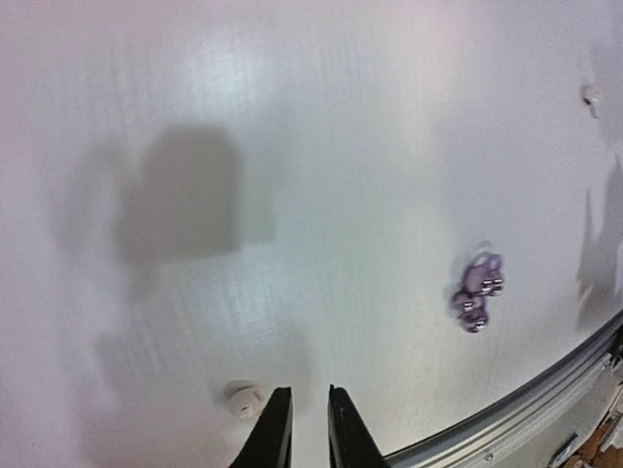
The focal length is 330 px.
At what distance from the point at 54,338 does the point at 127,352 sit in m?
0.039

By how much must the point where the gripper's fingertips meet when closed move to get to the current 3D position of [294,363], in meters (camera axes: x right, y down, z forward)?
(-0.008, 0.017, 0.071)

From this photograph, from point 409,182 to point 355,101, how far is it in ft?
0.152

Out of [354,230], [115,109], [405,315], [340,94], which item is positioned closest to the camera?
[115,109]

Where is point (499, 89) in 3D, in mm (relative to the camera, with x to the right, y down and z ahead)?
(106, -77, 152)

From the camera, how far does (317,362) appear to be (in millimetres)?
168

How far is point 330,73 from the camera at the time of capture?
0.126 metres

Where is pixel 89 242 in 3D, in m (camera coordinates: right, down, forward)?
(-0.091, 0.006, 0.117)

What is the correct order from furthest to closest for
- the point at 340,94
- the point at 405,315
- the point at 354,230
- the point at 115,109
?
the point at 405,315 > the point at 354,230 > the point at 340,94 > the point at 115,109

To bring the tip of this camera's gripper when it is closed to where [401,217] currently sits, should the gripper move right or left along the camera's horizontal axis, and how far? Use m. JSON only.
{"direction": "right", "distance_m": 0.044}

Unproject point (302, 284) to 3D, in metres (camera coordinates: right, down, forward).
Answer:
(-0.003, 0.025, 0.151)

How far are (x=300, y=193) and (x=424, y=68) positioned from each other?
8.3 cm

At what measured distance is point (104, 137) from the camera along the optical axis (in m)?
0.108

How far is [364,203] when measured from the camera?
0.148m

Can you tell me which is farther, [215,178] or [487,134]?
[487,134]

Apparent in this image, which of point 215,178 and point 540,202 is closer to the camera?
point 215,178

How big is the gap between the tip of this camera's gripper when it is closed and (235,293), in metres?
0.065

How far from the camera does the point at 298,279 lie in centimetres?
14.9

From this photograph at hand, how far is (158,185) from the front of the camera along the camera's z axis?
0.120 meters

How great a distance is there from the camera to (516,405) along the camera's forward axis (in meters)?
0.273

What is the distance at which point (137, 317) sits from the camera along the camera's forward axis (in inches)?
5.23

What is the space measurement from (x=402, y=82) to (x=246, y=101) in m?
0.070

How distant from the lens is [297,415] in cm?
17.8

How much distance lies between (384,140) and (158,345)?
0.141 metres

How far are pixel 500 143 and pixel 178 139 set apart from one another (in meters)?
0.165

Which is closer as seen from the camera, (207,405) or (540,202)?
(207,405)

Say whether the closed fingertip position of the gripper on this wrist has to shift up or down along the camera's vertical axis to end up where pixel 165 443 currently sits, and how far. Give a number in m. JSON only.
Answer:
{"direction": "down", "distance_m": 0.077}
